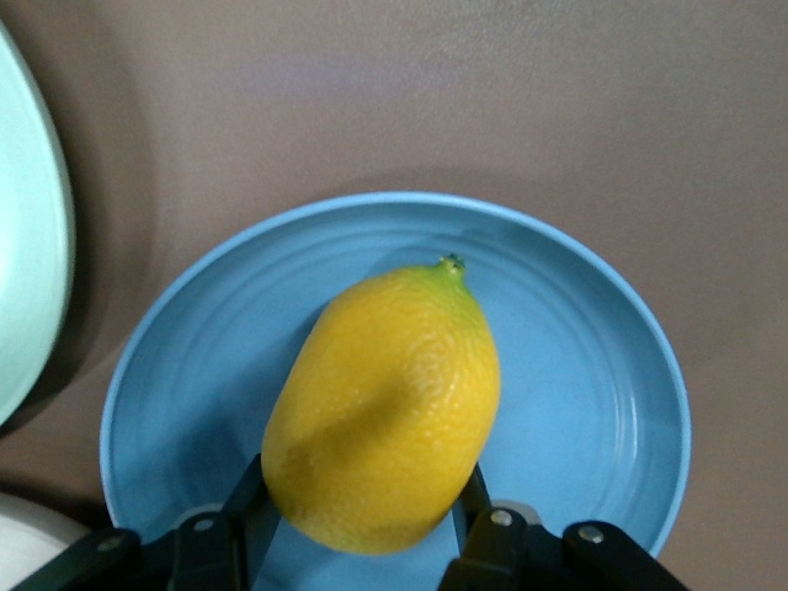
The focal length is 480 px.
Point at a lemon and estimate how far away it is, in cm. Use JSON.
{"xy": [378, 427], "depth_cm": 11.8}
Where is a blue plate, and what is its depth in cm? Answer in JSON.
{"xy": [589, 443], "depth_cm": 18.0}
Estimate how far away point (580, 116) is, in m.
0.153
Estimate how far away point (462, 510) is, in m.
0.126
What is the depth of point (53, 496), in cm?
19.5
